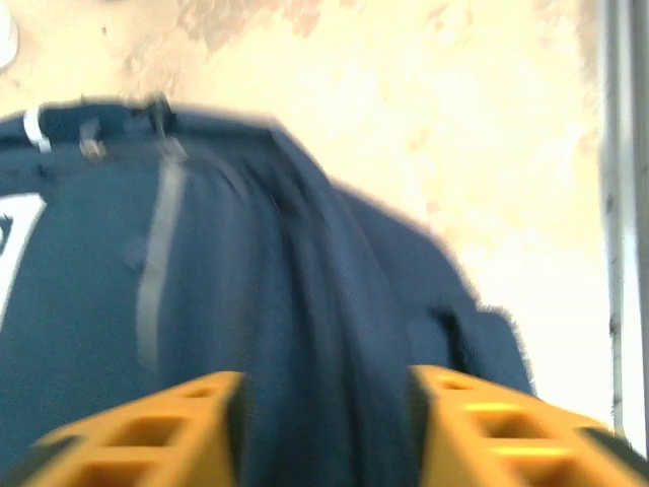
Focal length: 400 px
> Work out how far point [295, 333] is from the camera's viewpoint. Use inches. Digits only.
8.0
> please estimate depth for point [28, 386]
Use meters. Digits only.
0.204
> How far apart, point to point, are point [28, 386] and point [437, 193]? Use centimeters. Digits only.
26.6
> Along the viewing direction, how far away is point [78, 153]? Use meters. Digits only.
0.257
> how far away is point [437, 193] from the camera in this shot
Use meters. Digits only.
0.275
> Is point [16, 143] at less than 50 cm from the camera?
Yes
